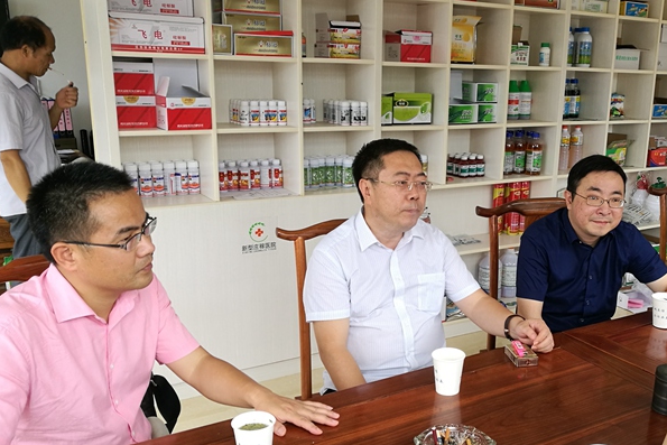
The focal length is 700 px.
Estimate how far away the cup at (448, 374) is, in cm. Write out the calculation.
Edge pixels: (448, 347), (448, 396)
Actual span ≈ 11.0 cm
Span in the image = 396 − 347 = 49 px
Distance = focal length × actual span ÷ span in the image = 700 × 11.0 ÷ 49 = 157.1 cm
